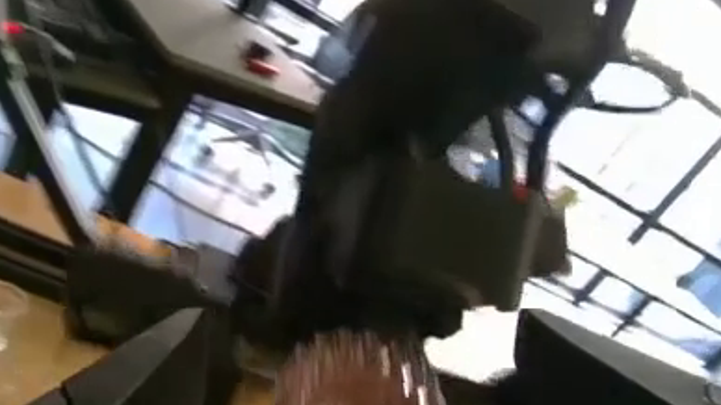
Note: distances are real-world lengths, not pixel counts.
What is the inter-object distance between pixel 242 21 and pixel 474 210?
1.464m

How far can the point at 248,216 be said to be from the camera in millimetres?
3067

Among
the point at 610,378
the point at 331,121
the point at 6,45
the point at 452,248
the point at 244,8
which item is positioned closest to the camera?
the point at 610,378

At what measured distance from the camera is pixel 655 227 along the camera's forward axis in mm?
4634

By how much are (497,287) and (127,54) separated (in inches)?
40.82

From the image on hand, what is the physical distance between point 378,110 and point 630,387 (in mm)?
144

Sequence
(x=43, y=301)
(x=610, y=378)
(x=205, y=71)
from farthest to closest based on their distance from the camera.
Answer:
(x=205, y=71) > (x=43, y=301) > (x=610, y=378)

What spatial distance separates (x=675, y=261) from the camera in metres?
4.829

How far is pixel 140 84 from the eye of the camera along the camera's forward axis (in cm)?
103.9

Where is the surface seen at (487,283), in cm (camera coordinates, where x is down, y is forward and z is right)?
(2.2, 16.8, 3.5)

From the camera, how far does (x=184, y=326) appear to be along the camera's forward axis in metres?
0.092

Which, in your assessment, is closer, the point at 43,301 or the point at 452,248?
the point at 452,248

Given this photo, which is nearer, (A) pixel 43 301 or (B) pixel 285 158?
(A) pixel 43 301

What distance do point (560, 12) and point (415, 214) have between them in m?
0.079

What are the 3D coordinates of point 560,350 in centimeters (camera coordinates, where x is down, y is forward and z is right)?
(2.2, 9.2, 3.0)

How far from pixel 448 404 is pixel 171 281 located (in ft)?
0.328

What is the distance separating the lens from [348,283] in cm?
18.6

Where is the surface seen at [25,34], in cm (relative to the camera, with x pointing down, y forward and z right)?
(-25.5, 88.3, -50.8)

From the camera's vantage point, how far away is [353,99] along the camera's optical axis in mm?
214

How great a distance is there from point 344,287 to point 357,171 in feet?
0.139

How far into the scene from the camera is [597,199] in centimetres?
447.1

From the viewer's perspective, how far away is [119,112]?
0.997 metres

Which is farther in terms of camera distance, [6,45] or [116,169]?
[116,169]
